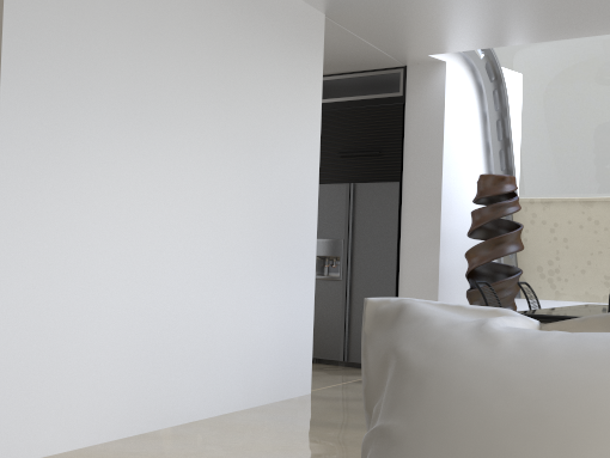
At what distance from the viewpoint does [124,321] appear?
5.63m

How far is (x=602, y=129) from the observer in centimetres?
1013

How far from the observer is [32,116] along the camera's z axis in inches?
191

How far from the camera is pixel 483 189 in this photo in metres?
9.31

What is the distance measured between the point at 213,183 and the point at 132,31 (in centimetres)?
124

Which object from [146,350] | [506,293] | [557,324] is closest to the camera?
[557,324]

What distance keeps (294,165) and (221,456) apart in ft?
9.67

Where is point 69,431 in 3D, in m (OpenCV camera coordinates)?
(-1.16, 1.00, 5.17)

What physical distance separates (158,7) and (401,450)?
16.6 ft

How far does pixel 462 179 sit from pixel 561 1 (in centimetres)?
276

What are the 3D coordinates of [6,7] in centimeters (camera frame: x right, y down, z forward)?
(-133, -99, 466)

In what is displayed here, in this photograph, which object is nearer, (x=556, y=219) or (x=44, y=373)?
(x=44, y=373)

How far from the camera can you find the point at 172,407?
6.12 metres

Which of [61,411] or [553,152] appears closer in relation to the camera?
[61,411]

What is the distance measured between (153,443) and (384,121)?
5.45 m

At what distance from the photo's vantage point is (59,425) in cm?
509

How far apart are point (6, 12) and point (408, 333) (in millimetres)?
3824

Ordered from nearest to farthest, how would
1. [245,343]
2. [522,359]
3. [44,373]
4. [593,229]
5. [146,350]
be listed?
[522,359], [44,373], [146,350], [245,343], [593,229]

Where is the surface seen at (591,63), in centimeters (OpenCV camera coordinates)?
(261, -151, 999)

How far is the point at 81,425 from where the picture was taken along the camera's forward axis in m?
5.27

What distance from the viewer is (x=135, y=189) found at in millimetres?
5704

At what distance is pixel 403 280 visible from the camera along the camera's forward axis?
33.0 feet

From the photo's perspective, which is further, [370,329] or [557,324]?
[370,329]
